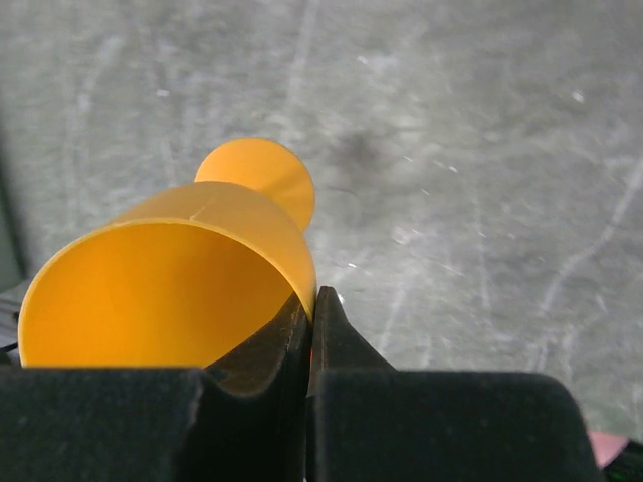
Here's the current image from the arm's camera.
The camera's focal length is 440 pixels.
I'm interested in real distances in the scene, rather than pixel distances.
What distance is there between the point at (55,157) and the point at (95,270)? approx 45.6 centimetres
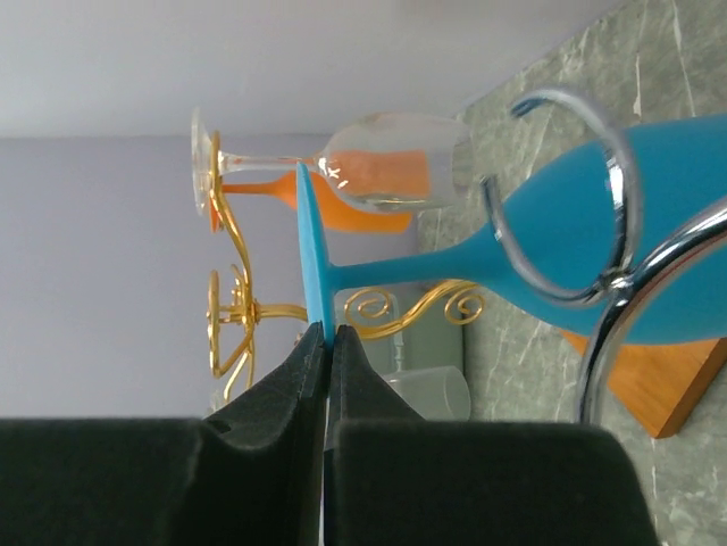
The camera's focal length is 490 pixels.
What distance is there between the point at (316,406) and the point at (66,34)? approx 51.3 centimetres
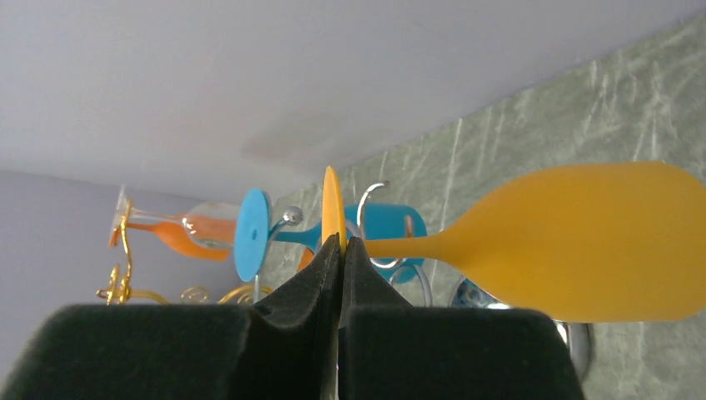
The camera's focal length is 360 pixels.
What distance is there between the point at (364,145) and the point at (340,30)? approx 26.3 centimetres
